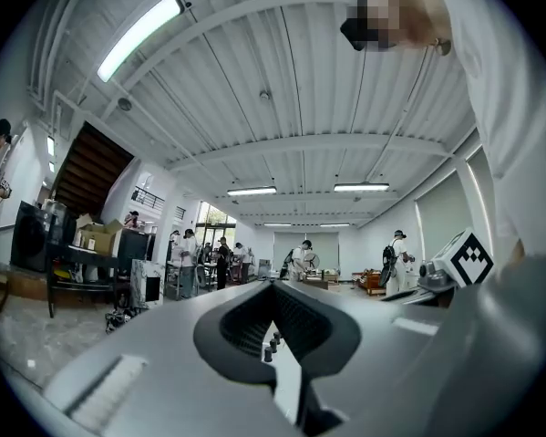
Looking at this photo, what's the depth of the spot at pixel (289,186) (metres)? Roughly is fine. About 3.48 metres from the camera.
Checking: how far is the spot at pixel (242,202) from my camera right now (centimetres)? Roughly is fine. The depth is 417 centimetres.
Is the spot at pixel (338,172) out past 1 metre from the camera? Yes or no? Yes.
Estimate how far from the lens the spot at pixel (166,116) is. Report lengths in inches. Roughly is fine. 58 inches.
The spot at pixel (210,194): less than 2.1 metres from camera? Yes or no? No.
